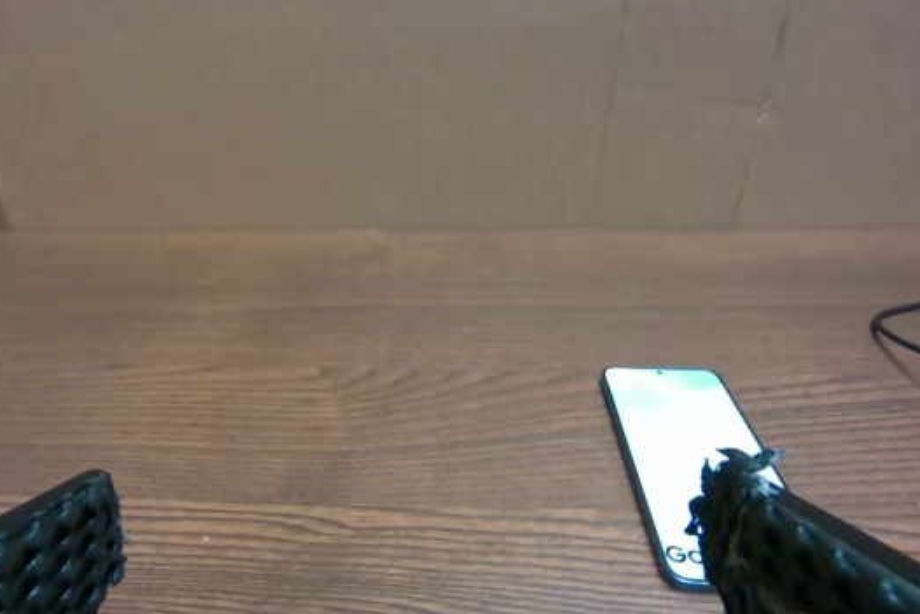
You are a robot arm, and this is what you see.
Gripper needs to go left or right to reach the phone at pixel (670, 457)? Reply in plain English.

Should be right.

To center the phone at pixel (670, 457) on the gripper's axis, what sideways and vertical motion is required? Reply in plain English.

It's 6 in to the right and 6 in down.

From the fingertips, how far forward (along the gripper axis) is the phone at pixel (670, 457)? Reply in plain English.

7 in along the approach axis.

